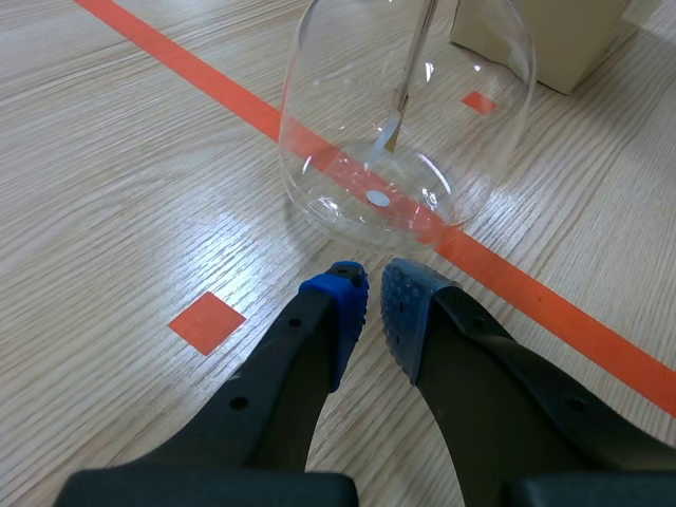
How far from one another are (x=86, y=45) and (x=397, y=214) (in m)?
0.21

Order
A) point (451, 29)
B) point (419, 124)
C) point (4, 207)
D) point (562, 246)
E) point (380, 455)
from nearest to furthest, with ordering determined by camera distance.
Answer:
1. point (380, 455)
2. point (4, 207)
3. point (562, 246)
4. point (419, 124)
5. point (451, 29)

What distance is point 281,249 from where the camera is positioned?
176mm

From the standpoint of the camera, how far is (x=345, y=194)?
0.652 ft

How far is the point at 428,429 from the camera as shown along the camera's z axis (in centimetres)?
14.0

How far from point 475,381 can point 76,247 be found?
159 millimetres

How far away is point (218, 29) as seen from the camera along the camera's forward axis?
27.6 cm

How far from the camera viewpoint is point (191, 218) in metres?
0.18

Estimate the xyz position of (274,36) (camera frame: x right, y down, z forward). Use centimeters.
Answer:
(-4.5, -15.3, 28.0)

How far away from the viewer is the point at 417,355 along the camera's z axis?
4.31 inches

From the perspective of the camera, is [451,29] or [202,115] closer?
[202,115]

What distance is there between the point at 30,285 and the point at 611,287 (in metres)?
0.24

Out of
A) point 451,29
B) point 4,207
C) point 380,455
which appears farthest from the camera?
point 451,29

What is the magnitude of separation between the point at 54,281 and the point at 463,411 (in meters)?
0.15

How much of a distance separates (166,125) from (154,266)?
89 millimetres

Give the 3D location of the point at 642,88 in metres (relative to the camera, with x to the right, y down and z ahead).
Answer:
(0.221, -0.127, 0.301)

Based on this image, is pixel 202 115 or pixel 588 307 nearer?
pixel 588 307

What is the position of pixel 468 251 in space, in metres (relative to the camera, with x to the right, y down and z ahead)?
(0.058, -0.005, 0.189)

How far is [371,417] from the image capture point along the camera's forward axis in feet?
0.46

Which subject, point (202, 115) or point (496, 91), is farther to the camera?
point (496, 91)

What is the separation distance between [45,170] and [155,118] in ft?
0.19

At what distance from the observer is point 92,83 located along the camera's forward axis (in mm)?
226

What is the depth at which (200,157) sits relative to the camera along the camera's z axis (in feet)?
0.67
